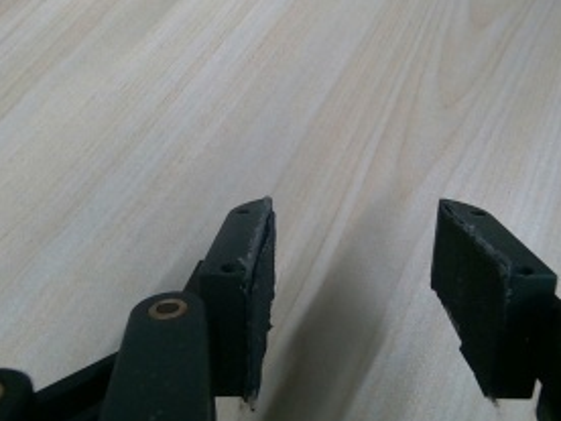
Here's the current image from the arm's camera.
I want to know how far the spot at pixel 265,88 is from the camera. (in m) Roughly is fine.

0.15 meters

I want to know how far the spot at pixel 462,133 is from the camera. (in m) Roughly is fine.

0.15 meters

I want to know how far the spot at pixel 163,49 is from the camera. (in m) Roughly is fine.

0.15 meters

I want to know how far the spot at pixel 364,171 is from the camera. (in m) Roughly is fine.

0.14 meters

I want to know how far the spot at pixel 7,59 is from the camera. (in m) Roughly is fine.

0.15 meters

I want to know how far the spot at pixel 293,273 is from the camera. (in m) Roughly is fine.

0.13 meters

